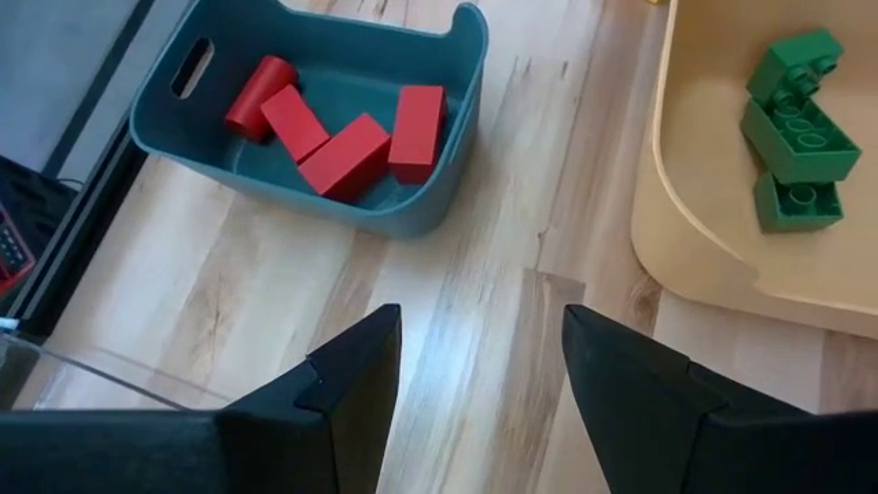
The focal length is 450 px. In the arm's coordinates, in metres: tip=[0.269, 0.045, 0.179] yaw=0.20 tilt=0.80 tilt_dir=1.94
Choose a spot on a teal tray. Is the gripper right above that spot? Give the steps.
Teal tray: at (358, 59)
Going straight down, the gripper lands at: (510, 403)
Offset right in the picture ≈ -0.096 m
Offset up in the picture ≈ 0.243 m
Picture right, in the arm's axes = (cos(yaw), sin(yaw)) = (cos(0.20), sin(0.20)) = (0.980, 0.199)
Picture up, in the arm's axes = (-sin(yaw), cos(yaw)) = (-0.199, 0.980)
Move = offset right · picture right + offset up · picture up = -0.096 · (0.980, 0.199) + 0.243 · (-0.199, 0.980) = (-0.142, 0.219) m
Goal = tip + move = (0.269, 0.045) + (-0.142, 0.219) = (0.127, 0.264) m
Length of the move = √((-0.142)² + 0.219²) = 0.261 m
Lined up (within 0.02 m)? 0.261 ≥ 0.02, so no
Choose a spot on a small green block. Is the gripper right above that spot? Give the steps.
Small green block: at (800, 206)
Going straight down, the gripper lands at: (510, 403)
Offset right in the picture ≈ 0.170 m
Offset up in the picture ≈ 0.098 m
Picture right, in the arm's axes = (cos(yaw), sin(yaw)) = (cos(0.20), sin(0.20)) = (0.980, 0.199)
Picture up, in the arm's axes = (-sin(yaw), cos(yaw)) = (-0.199, 0.980)
Move = offset right · picture right + offset up · picture up = 0.170 · (0.980, 0.199) + 0.098 · (-0.199, 0.980) = (0.147, 0.130) m
Goal = tip + move = (0.269, 0.045) + (0.147, 0.130) = (0.416, 0.175) m
Length of the move = √(0.147² + 0.130²) = 0.196 m
Lined up (within 0.02 m)? 0.196 ≥ 0.02, so no
